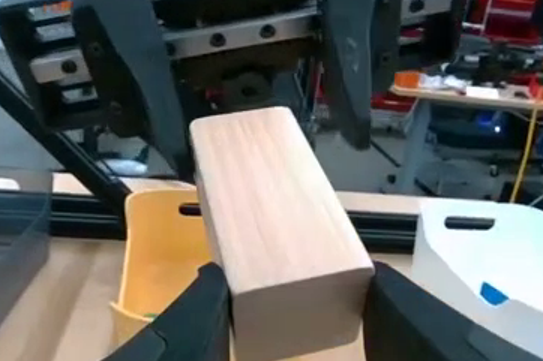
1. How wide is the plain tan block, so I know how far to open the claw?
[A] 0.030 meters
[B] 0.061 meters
[A]
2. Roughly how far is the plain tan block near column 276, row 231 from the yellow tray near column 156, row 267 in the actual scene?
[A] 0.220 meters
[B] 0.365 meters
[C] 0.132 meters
[B]
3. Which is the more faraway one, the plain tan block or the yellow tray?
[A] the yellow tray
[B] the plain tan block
[A]
